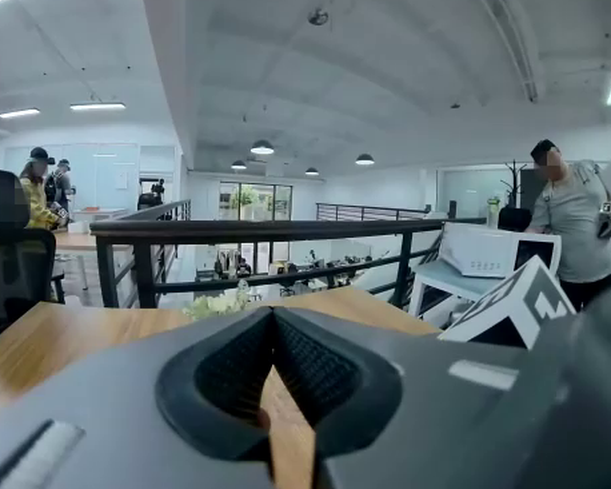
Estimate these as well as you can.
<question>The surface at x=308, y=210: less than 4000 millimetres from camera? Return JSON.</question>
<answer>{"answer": false}</answer>
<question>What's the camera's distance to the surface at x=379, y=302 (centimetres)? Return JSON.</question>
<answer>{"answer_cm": 77.1}</answer>
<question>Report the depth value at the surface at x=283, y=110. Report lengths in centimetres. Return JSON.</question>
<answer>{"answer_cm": 458.3}</answer>
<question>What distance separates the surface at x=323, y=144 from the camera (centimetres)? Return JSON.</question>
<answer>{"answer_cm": 709.8}</answer>
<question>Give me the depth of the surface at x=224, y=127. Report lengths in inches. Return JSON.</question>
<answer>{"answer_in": 208.8}</answer>
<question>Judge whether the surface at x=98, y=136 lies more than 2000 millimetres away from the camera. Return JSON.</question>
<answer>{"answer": true}</answer>
